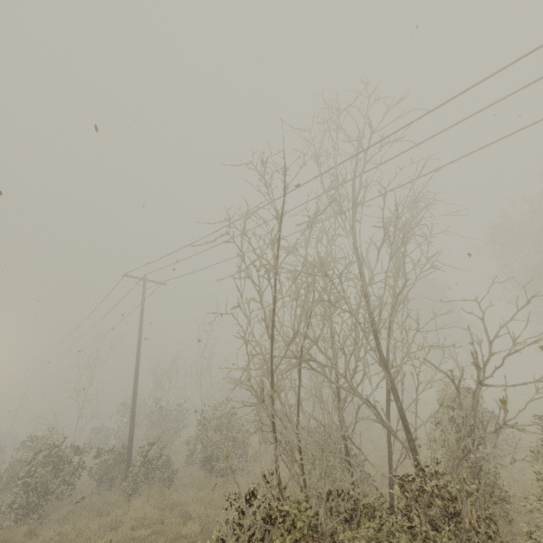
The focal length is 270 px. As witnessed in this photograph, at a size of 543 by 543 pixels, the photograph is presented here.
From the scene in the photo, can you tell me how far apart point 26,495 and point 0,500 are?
20.3 feet

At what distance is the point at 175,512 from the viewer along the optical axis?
34.5 ft

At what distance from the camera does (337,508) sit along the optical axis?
19.4 feet

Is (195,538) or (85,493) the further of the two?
(85,493)

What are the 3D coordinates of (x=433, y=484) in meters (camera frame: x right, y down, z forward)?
(3.04, 3.99, 5.07)

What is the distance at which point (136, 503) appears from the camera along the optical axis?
464 inches

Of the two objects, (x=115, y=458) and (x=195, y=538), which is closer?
(x=195, y=538)

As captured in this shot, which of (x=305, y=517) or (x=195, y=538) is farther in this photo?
(x=195, y=538)

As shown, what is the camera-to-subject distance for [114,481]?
15.3 metres

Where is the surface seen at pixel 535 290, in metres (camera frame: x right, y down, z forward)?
(19.68, 1.42, 20.22)

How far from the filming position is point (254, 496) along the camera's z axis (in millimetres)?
5422

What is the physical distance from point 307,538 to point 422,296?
103 feet

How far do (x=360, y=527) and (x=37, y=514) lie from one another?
13.6 m

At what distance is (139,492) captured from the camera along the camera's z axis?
1313 centimetres

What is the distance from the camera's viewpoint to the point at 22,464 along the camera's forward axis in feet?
55.2

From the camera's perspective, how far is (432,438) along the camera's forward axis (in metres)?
5.79

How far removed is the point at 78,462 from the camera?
14.0 meters

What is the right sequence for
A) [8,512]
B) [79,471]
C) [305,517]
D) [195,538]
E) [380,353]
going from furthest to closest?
[79,471] > [8,512] > [195,538] > [380,353] > [305,517]

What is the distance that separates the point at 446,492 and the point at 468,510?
0.57 m

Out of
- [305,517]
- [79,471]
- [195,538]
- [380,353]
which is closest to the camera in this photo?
[305,517]

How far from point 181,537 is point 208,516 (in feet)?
4.08

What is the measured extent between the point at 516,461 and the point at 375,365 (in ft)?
97.4
